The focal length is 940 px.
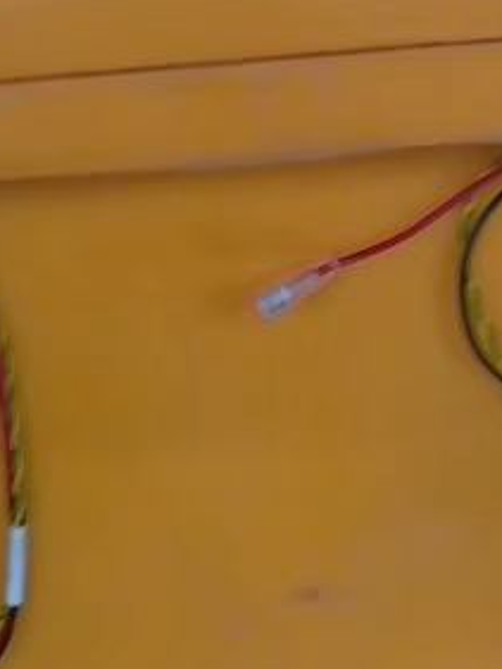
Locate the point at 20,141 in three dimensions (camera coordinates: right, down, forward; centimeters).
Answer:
(-3.7, -3.1, 15.0)

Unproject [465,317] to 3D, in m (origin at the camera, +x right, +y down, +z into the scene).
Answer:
(0.051, -0.004, 0.230)

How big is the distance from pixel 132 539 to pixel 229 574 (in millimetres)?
28

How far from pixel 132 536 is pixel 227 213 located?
0.090 meters

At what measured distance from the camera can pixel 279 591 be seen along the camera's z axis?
25.5 centimetres

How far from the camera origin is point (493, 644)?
26.3 cm

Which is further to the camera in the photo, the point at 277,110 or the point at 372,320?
the point at 372,320

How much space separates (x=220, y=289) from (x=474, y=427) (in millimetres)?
74

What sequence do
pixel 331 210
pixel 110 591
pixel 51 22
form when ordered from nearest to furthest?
pixel 51 22 < pixel 331 210 < pixel 110 591

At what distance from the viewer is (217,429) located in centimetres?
23.8

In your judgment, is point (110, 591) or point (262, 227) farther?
point (110, 591)

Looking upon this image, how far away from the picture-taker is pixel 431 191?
22.0cm

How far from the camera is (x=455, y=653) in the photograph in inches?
10.40

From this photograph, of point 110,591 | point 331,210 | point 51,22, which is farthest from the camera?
point 110,591

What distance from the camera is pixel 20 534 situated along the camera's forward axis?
24.2cm

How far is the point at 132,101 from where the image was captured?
0.148 meters

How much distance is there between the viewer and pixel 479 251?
0.225 meters

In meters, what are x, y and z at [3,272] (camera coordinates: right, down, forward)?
(-0.059, -0.015, 0.221)

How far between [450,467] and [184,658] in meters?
0.091

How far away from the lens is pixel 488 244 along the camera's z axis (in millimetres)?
225

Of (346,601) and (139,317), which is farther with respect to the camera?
(346,601)

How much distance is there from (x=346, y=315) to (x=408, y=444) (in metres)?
0.038

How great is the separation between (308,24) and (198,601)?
16.4 centimetres
